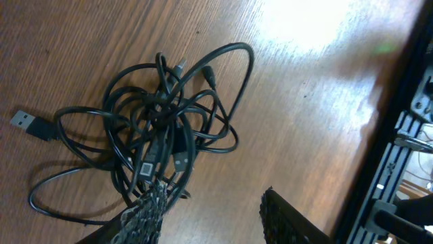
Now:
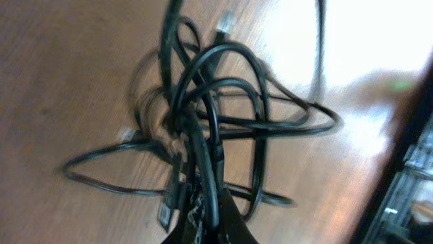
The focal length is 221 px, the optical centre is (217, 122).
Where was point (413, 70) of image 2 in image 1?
[398, 28]
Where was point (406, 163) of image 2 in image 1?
[399, 133]
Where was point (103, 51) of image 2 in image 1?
out of view
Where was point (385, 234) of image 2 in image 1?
[377, 212]
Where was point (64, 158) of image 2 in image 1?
out of view
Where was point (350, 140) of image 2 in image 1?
[334, 110]
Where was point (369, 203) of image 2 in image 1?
[357, 181]
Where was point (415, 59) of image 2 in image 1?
[399, 16]
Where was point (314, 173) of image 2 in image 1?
[296, 150]
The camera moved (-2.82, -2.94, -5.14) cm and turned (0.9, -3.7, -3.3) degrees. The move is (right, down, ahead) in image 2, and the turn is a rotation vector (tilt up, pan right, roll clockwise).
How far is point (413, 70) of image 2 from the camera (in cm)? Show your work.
Same point in image 1: (398, 28)
Lens distortion: small
With the camera's turn undone = (398, 28) rotated by (-0.9, 3.7, 3.3) degrees = (427, 38)
Shift in y = 38 - 70 = -32 px
Pixels from centre = 38 - 122 = -84 px
Depth = (focal length × move down - pixels from centre × move ahead) / shift = (221 × (-2.94) - (-84) × (-5.14)) / (-32) = (-649.74 - 431.76) / (-32) = -1081.5 / (-32) = 33.8 cm
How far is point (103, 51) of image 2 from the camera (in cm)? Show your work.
Same point in image 1: out of view, so can't triangulate
Depth by eye ≈ 22.6 cm
